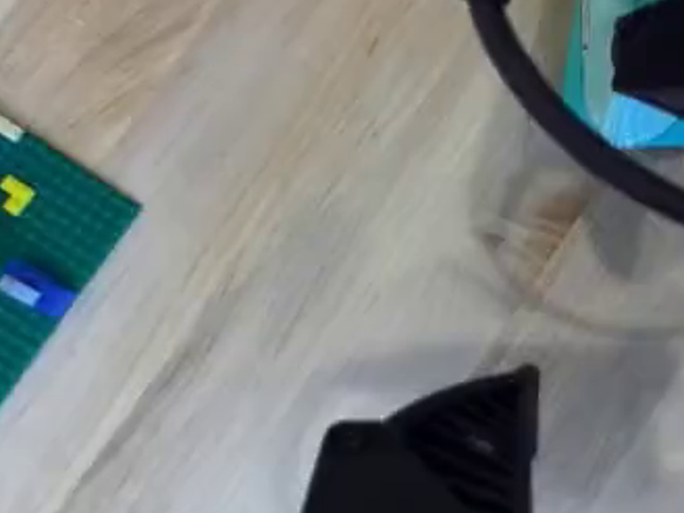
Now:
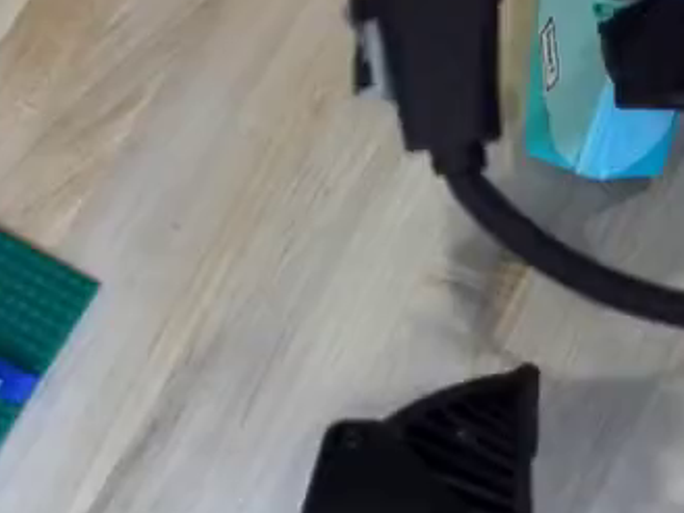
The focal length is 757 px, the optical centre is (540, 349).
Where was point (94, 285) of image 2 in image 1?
[136, 207]
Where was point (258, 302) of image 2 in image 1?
[299, 238]
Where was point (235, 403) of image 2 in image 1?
[269, 338]
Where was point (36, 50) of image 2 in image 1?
out of view
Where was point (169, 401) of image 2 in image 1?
[204, 330]
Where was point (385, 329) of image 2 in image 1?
[423, 276]
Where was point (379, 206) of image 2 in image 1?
[426, 152]
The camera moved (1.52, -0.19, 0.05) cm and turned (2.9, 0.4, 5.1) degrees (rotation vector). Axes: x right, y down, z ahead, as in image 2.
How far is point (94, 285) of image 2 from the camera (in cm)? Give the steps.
Match in image 1: (136, 207)
Lens distortion: small
With the camera's turn undone = (136, 207) rotated by (-2.9, -0.4, -5.1) degrees = (123, 282)
Disparity in x = 123 - 94 = 29 px
Pixels from centre = 123 - 540 = -417 px
Depth = (focal length × move right - pixels from centre × move ahead) / disparity = (757 × 1.52 - (-417) × 0.05) / 29 = (1150.64 - (-20.85)) / 29 = 1171.49 / 29 = 40.4 cm
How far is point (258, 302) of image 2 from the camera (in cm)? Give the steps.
Match in image 1: (299, 238)
Lens distortion: small
With the camera's turn undone = (299, 238) rotated by (-2.9, -0.4, -5.1) degrees = (287, 299)
Disparity in x = 287 - 258 = 29 px
Pixels from centre = 287 - 540 = -253 px
Depth = (focal length × move right - pixels from centre × move ahead) / disparity = (757 × 1.52 - (-253) × 0.05) / 29 = (1150.64 - (-12.65)) / 29 = 1163.29 / 29 = 40.1 cm
